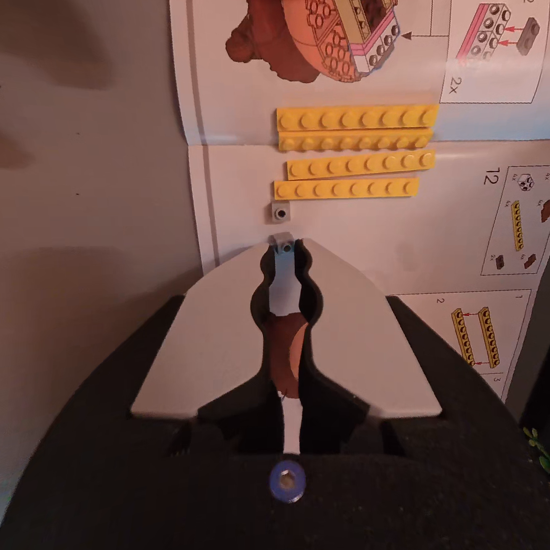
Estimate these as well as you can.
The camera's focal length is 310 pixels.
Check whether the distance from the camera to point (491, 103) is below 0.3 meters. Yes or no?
yes
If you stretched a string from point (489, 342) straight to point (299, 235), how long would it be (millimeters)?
128 millimeters
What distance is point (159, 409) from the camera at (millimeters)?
66 millimeters
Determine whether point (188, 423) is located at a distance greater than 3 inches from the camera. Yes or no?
no
